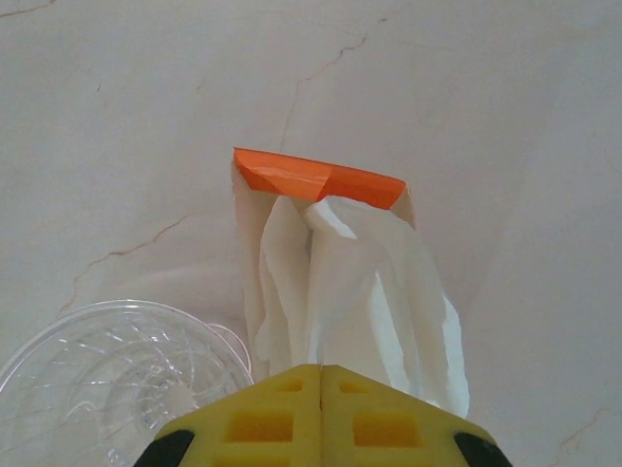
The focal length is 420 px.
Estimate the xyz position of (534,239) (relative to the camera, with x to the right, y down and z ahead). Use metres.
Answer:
(0.140, 0.004, 0.255)

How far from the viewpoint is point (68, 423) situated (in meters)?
0.181

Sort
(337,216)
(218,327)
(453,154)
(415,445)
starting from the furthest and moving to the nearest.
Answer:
(453,154), (218,327), (337,216), (415,445)

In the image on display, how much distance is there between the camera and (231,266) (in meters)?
0.244

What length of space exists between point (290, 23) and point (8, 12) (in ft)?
0.585

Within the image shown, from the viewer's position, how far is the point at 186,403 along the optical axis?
22.8cm

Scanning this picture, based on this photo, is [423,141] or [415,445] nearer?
[415,445]

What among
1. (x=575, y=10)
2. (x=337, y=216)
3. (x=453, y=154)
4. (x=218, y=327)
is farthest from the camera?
(x=575, y=10)

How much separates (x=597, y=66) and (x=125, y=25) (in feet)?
1.035

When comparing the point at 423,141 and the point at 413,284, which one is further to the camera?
the point at 423,141

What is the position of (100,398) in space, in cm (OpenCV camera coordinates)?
(-10.2, 8.0, 20.0)

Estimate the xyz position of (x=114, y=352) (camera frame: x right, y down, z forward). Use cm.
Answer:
(-8.8, 5.3, 18.5)

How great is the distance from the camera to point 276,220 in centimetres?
13.1

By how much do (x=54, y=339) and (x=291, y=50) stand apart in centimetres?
21.3

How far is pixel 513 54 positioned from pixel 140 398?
0.317 m

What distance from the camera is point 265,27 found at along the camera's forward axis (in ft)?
0.893

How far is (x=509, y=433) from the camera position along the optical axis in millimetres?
234

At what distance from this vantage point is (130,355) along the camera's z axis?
0.640ft

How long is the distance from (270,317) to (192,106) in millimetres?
176

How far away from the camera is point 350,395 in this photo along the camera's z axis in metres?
0.074

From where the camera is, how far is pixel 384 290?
120mm

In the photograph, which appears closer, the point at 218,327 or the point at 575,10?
the point at 218,327

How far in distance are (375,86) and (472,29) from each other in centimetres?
8.1
